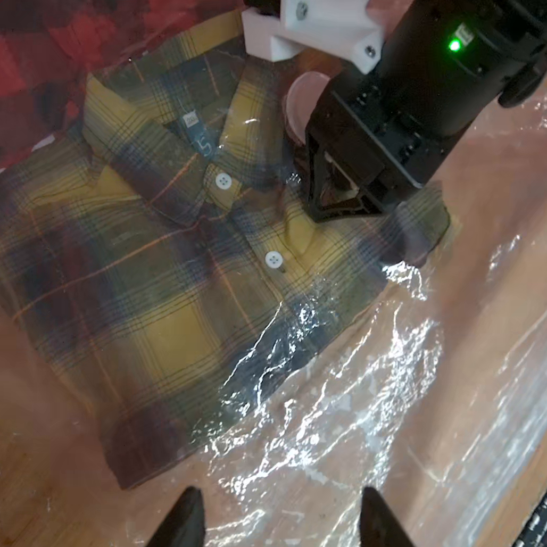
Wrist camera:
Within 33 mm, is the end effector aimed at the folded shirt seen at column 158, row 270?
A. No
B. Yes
A.
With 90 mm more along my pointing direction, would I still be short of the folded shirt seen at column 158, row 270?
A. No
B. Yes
B.
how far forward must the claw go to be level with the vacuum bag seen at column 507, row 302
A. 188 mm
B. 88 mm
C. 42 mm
A.
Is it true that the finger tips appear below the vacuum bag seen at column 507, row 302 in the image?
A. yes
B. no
A.
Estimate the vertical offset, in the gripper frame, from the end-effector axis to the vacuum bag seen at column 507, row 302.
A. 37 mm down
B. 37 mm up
A.
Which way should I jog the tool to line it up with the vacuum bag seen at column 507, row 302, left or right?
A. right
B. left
A.
